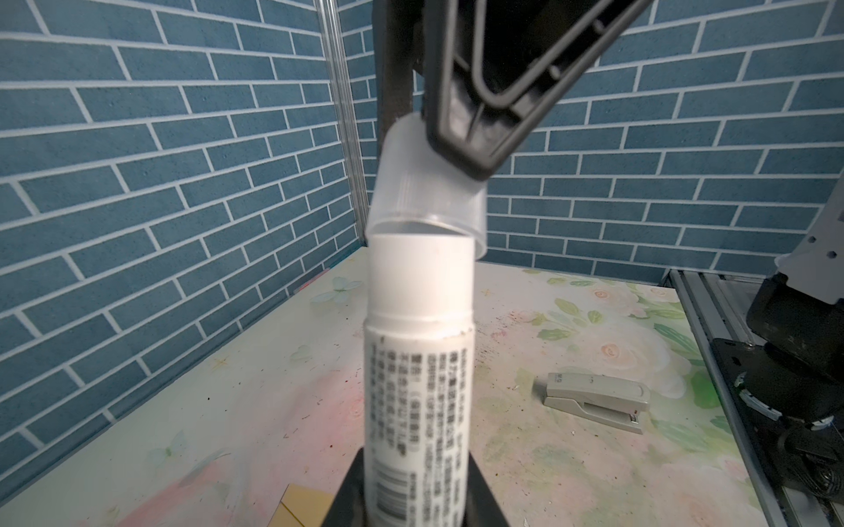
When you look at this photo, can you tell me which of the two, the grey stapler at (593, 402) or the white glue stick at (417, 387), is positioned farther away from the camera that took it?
grey stapler

